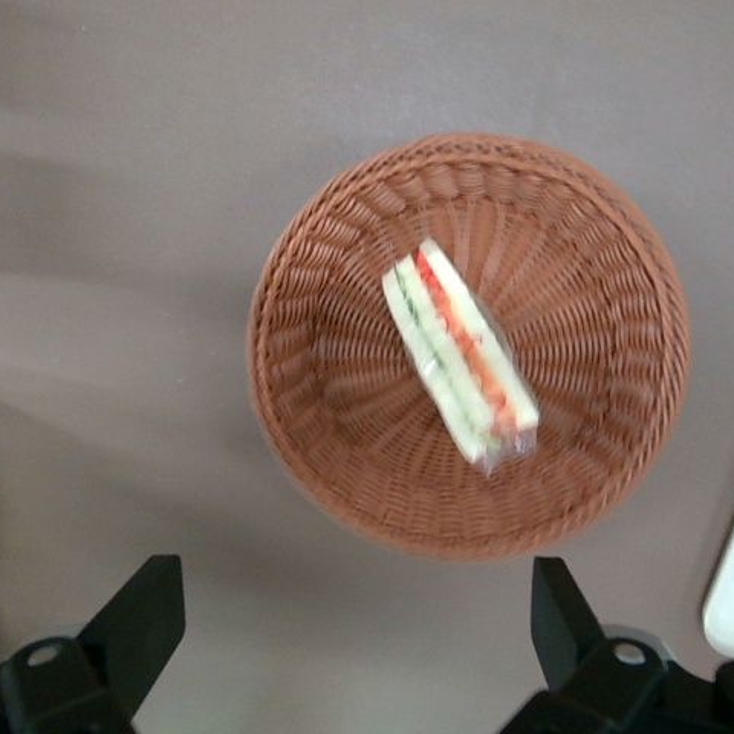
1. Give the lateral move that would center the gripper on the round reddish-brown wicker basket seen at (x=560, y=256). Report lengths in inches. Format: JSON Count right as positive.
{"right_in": 5}
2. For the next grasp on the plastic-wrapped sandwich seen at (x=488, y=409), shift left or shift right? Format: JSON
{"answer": "right"}
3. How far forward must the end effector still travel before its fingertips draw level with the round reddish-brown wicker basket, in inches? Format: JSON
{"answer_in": 11}
